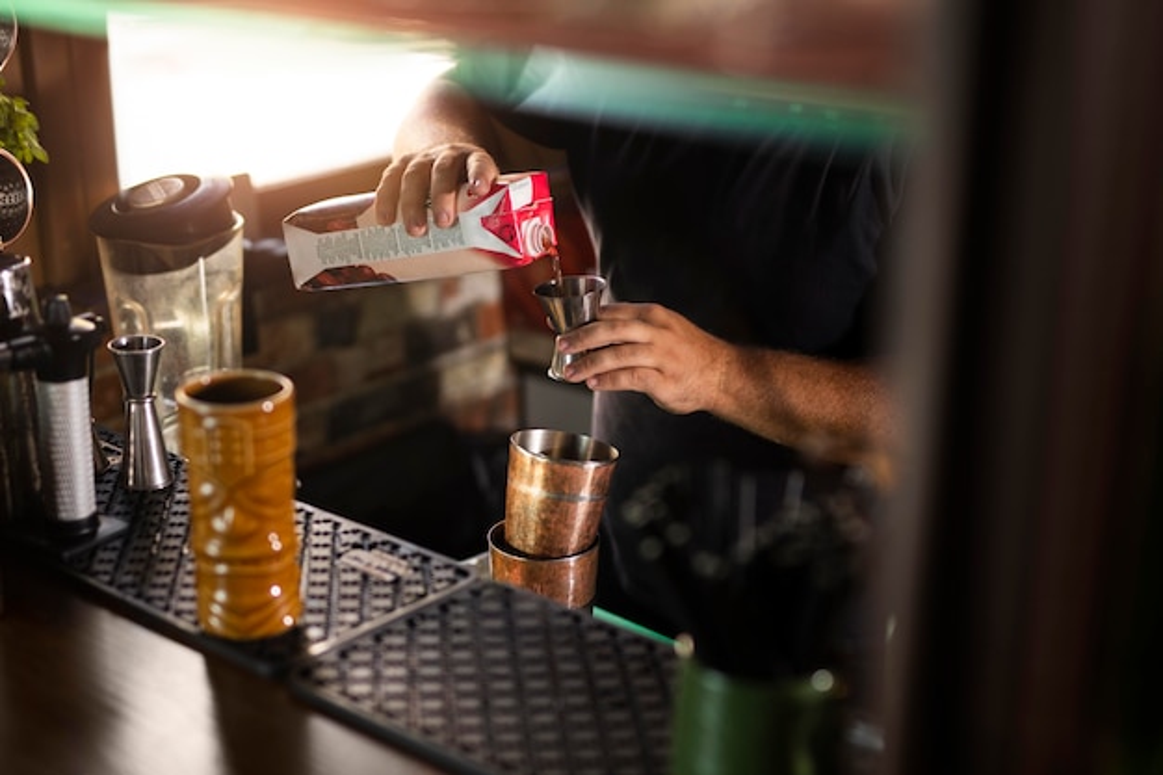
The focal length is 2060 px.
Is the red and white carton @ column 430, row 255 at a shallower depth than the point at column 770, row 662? no
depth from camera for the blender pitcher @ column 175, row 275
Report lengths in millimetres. roughly 1932 mm
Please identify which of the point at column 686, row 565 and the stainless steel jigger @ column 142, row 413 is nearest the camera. the point at column 686, row 565
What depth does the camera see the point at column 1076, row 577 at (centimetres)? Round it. roughly 102 cm
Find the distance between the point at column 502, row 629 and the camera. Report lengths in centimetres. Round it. roughly 148 cm
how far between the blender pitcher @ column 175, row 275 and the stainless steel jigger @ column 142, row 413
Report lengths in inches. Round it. roughly 11 in
